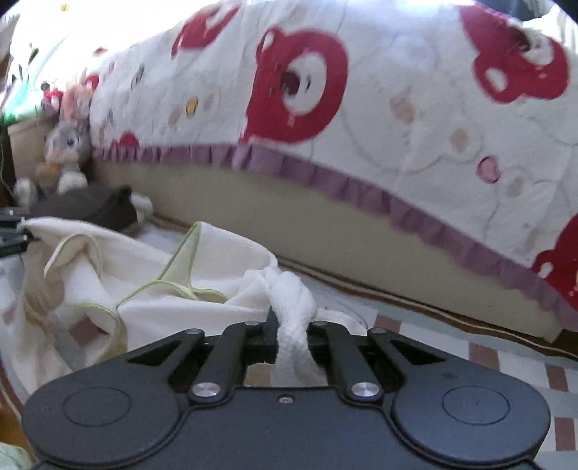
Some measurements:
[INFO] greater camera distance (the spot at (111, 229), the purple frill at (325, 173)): the spot at (111, 229)
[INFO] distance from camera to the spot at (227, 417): 49 millimetres
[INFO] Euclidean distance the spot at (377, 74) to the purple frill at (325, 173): 188 millimetres
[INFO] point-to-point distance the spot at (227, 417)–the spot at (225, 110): 538 millimetres
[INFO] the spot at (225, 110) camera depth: 474 millimetres
